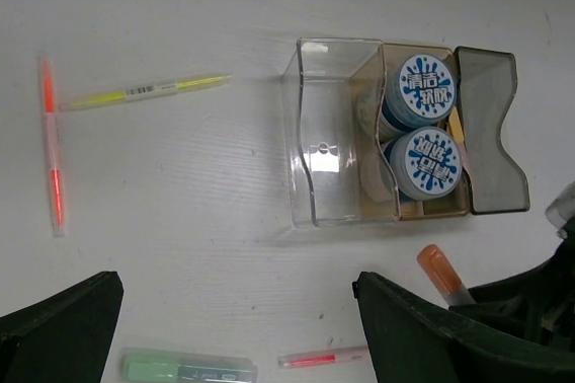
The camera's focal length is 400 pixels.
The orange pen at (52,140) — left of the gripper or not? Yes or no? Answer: yes
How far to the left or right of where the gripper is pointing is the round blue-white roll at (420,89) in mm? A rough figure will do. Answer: 154 right
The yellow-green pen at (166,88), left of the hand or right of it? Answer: left
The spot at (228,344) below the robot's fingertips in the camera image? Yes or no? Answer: yes
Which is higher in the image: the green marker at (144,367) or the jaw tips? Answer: the jaw tips
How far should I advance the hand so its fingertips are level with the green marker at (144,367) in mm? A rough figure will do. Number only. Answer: 45
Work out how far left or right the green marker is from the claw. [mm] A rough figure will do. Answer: 88 left
